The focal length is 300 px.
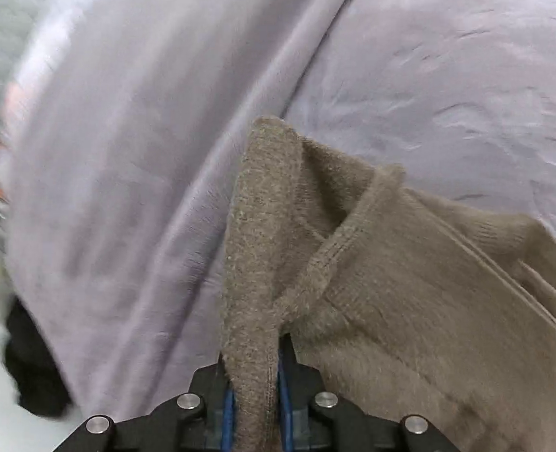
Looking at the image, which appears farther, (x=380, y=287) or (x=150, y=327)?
(x=150, y=327)

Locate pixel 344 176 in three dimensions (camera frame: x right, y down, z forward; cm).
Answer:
(3.5, -2.6, 15.2)

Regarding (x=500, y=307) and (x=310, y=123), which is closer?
(x=500, y=307)

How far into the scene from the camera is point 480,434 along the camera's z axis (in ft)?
0.386

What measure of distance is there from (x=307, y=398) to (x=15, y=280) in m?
0.685

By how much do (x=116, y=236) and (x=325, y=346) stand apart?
234 mm

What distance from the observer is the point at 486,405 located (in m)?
0.123

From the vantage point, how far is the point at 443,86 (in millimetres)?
166

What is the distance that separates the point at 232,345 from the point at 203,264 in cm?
14.0

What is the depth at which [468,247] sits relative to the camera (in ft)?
0.461

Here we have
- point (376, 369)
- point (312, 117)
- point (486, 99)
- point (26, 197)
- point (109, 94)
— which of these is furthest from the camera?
point (26, 197)

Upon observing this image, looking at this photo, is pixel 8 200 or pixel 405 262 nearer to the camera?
pixel 405 262

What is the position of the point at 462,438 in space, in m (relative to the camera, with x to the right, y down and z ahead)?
(0.119, 0.124, 0.123)

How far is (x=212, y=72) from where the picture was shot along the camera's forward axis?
223mm

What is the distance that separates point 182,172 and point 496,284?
236 mm

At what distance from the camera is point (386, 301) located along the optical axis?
5.34 inches

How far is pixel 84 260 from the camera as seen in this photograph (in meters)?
0.298

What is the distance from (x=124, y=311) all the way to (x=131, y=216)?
9.7 cm

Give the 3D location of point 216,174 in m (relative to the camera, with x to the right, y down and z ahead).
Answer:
(-0.045, -0.039, 0.219)

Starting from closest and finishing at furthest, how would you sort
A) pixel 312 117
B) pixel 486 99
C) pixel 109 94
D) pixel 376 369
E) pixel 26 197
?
1. pixel 376 369
2. pixel 486 99
3. pixel 312 117
4. pixel 109 94
5. pixel 26 197

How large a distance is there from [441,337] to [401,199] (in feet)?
0.253

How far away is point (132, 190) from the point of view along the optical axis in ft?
0.850

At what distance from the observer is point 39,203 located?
38.1 centimetres
